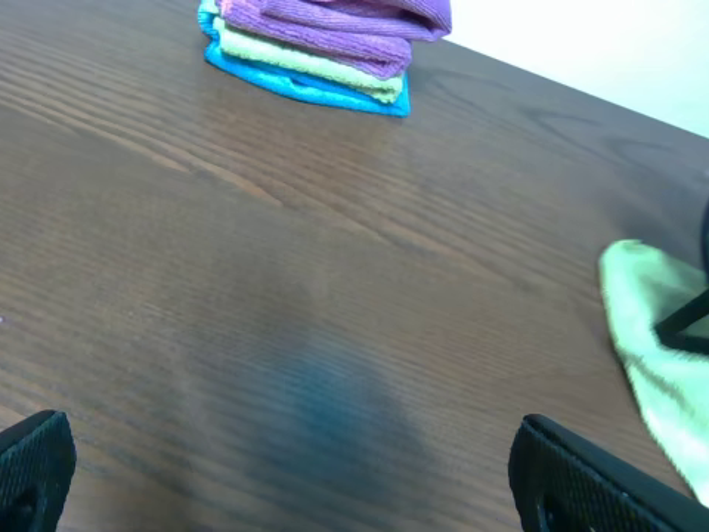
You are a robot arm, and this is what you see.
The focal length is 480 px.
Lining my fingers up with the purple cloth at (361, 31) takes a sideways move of 55 mm right.
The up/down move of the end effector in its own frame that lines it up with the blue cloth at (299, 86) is 33 mm up.
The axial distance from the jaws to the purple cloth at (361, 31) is 322 mm.
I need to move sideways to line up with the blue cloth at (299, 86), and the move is 9 mm right.
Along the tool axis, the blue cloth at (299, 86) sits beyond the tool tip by 332 mm.
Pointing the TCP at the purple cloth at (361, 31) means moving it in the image up.
